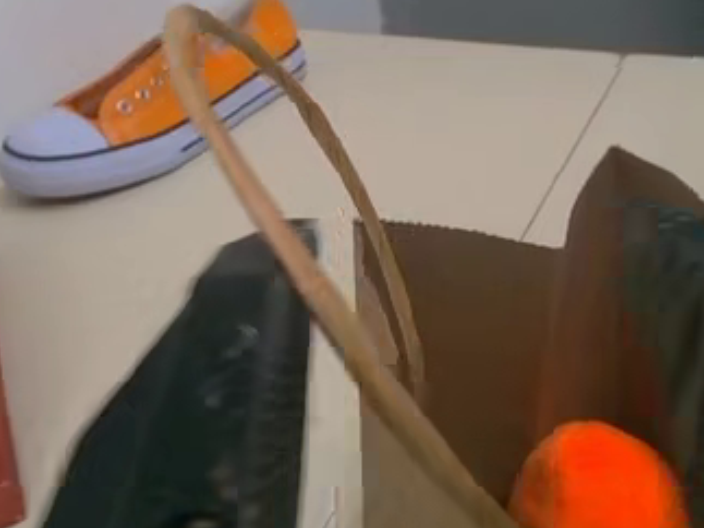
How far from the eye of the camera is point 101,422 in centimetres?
7.4

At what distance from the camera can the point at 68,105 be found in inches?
23.04

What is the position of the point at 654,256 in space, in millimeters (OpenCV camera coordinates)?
(30, -1, 84)

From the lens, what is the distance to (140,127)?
1.894 ft

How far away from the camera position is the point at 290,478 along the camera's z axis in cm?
7.5

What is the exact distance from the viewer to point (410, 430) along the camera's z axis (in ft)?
0.324

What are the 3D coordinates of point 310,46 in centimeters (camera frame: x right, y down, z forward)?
(-3.8, -19.5, 76.9)

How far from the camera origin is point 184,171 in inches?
23.40

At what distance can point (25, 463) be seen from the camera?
15.20 inches

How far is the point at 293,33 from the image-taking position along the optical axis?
2.258 feet

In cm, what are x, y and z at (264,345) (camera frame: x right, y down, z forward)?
(-0.7, 0.7, 7.3)

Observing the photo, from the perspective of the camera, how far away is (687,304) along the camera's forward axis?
0.257 feet
